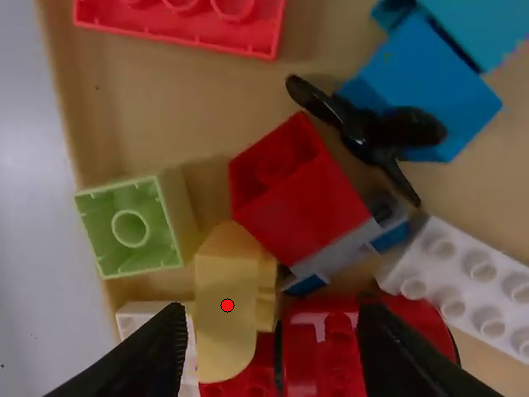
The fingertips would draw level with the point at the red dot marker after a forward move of 10 mm.
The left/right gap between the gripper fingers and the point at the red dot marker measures 15 mm to the left.
